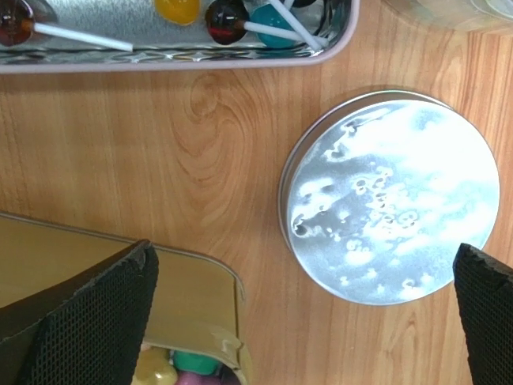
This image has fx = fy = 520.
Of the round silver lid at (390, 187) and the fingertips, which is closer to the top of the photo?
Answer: the round silver lid at (390, 187)
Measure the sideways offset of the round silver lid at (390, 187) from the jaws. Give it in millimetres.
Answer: right by 31 mm
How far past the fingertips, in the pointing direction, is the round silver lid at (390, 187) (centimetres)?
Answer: 4.5 cm
